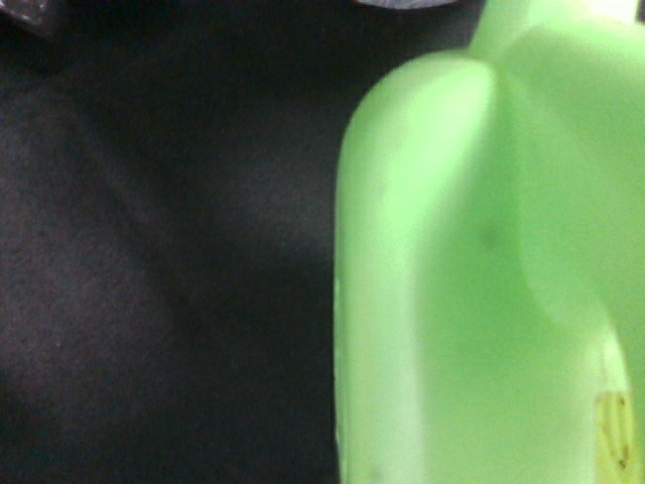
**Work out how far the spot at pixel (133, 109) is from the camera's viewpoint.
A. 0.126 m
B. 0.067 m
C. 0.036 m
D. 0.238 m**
D

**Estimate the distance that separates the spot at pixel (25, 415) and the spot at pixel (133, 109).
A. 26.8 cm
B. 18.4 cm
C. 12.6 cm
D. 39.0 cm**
C

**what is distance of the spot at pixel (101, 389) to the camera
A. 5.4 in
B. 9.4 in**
B

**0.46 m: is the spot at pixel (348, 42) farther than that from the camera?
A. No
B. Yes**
A

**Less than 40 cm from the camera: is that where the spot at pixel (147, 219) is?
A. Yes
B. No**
A

